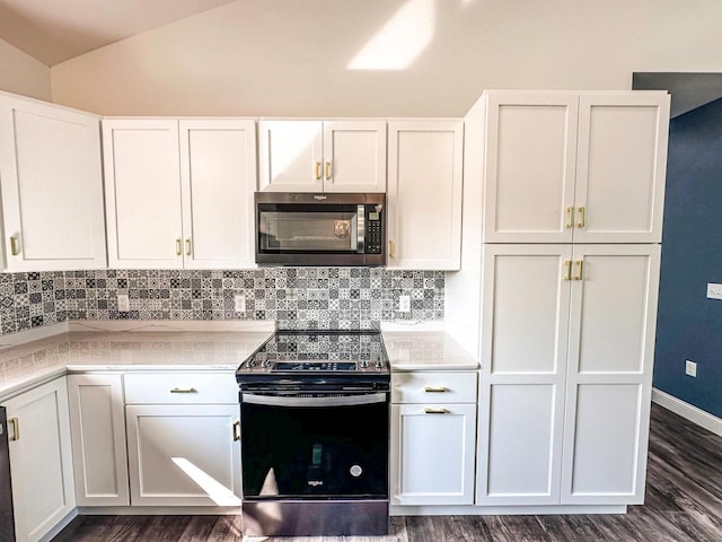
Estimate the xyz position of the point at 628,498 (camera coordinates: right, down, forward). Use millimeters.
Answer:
(1400, 1187, 1812)

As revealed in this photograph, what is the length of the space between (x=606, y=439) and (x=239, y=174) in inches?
95.4

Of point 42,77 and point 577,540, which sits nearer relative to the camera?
point 577,540

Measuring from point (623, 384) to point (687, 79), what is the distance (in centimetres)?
206

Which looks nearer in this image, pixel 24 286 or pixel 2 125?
pixel 2 125

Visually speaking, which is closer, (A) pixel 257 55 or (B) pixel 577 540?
(B) pixel 577 540

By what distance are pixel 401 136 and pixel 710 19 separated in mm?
2092

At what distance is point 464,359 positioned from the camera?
5.91 ft

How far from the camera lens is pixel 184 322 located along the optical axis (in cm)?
233

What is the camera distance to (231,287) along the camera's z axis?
91.8 inches

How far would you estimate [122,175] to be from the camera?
1.98 m

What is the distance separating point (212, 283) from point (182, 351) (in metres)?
0.54

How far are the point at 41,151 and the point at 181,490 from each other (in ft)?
6.19

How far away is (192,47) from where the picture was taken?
7.20 feet

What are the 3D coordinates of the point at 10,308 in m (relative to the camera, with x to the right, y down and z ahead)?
(-2.04, 0.22, 2.02)

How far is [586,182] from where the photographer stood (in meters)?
1.67

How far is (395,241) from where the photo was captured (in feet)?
6.64

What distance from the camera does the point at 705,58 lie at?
85.6 inches

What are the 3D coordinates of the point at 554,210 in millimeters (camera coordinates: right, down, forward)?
(940, -293, 1685)

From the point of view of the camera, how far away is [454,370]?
175 centimetres

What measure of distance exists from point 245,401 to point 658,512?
2.32m
